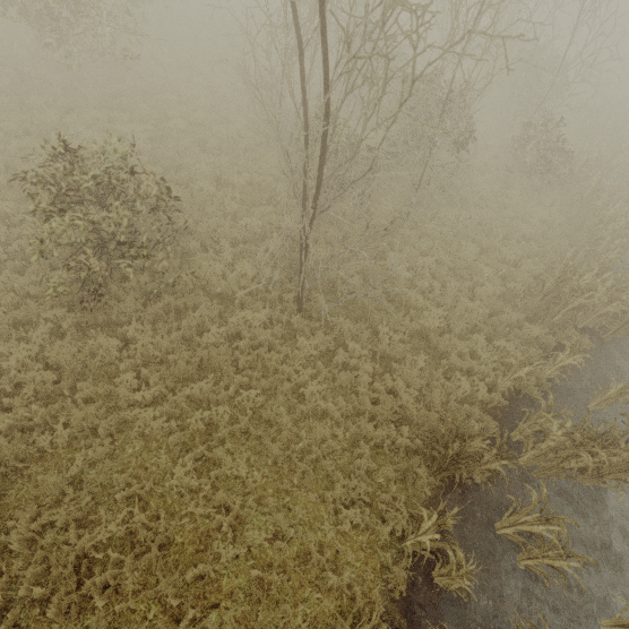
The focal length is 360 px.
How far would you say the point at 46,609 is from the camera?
15.6 ft

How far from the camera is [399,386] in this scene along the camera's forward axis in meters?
7.71

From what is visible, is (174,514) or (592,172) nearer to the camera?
(174,514)

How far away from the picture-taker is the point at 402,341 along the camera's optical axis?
8.75 meters

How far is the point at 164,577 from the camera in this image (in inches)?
214

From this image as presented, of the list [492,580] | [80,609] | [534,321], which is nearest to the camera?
[80,609]

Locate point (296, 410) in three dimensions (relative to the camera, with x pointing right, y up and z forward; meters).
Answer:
(-0.33, -1.83, 7.09)

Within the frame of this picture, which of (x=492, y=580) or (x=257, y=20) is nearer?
(x=492, y=580)

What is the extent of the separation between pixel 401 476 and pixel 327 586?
2105 mm

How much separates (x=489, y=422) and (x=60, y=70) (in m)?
19.8

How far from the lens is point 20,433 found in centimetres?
575

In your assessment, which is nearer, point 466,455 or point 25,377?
point 466,455

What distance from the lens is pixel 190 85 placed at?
15.5 meters

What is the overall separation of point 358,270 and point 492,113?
1682 cm

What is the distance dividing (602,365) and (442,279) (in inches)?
185

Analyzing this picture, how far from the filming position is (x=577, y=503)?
7120 millimetres

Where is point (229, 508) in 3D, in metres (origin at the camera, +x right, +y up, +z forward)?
(-1.38, -3.15, 6.09)

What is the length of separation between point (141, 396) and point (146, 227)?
3.51m

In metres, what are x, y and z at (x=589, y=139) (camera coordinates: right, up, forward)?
(13.09, 8.31, 16.49)

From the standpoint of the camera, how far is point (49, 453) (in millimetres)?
6202

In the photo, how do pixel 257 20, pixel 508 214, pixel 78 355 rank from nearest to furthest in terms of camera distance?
1. pixel 78 355
2. pixel 508 214
3. pixel 257 20

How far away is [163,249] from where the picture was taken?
9.55m

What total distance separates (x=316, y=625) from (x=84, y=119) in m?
14.9
